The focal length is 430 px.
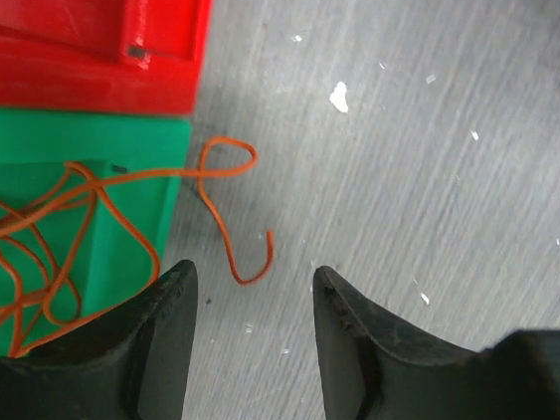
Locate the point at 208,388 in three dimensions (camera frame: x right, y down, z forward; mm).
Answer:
(-34, 84, 200)

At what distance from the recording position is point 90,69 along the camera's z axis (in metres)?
0.089

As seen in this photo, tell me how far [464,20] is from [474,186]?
69 millimetres

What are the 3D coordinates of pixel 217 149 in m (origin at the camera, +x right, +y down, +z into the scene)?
(-0.024, -0.023, 0.162)

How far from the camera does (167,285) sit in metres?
0.116

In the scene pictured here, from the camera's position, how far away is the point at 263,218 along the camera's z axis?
0.176m

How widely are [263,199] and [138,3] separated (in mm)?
90

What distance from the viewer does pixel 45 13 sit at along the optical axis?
5.14 inches

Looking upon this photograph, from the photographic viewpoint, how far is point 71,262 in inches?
4.99

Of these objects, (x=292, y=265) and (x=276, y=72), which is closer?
(x=276, y=72)

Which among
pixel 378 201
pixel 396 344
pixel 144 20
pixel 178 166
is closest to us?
pixel 396 344

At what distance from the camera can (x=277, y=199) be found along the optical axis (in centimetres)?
17.5

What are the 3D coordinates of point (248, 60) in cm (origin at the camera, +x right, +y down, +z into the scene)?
(-1.1, -5.3, 15.4)

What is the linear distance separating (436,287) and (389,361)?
160 millimetres

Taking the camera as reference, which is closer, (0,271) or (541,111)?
(0,271)

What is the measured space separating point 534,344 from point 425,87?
154 millimetres

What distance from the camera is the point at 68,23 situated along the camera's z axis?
0.133m

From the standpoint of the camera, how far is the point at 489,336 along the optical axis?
22.9cm

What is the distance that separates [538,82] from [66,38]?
18.2 cm

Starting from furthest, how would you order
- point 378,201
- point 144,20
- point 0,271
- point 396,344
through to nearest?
point 378,201, point 0,271, point 144,20, point 396,344

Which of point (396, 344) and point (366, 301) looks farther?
point (366, 301)

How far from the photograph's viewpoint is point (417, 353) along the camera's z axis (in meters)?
0.070

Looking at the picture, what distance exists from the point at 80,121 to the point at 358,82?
0.108m
